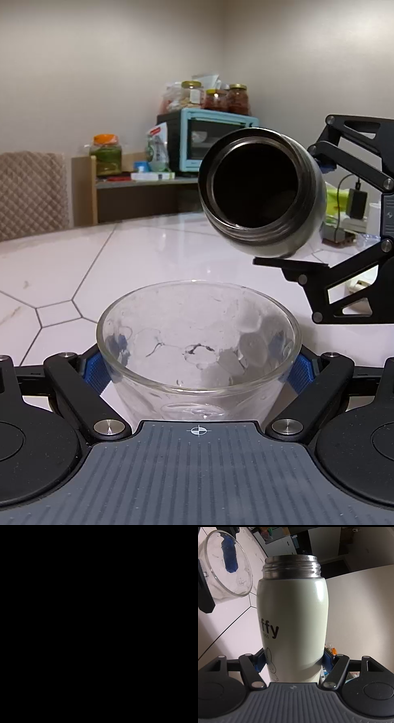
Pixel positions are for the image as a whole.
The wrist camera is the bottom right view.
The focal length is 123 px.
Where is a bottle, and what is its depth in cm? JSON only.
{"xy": [293, 614], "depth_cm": 7.7}
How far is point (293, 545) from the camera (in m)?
2.163
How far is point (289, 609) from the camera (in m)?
0.076
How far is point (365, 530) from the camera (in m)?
1.521
